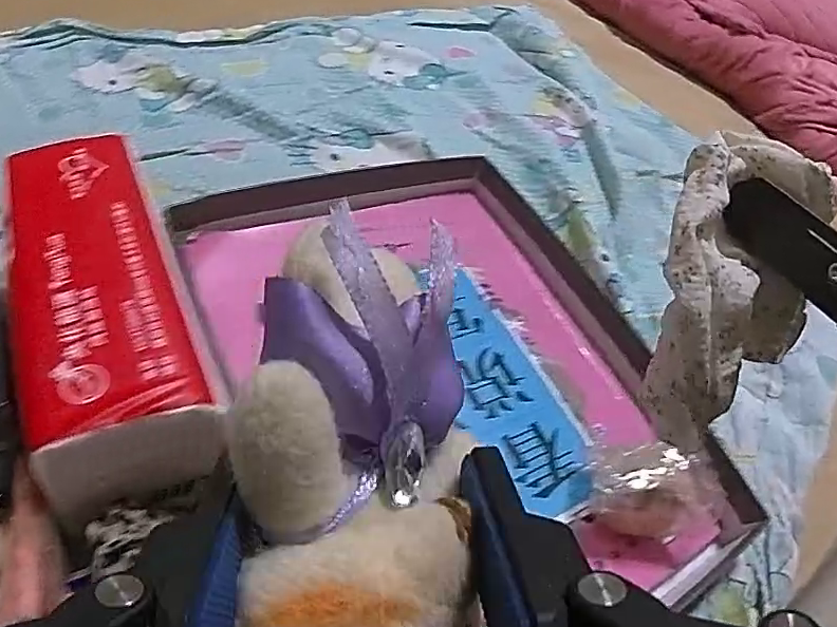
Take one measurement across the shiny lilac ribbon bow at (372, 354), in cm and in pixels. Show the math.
True span: about 3.3 cm
Edge pixels: (262, 354), (452, 354)
Apparent span = 452 - 262 = 190 px
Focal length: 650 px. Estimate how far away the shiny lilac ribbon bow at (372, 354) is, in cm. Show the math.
Distance = focal length * true span / apparent span = 650 * 3.3 / 190 = 11.3 cm
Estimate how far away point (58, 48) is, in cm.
48.8
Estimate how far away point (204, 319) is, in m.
0.330
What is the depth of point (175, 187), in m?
0.410
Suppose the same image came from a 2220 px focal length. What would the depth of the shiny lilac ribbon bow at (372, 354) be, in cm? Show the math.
Distance = focal length * true span / apparent span = 2220 * 3.3 / 190 = 38.6 cm
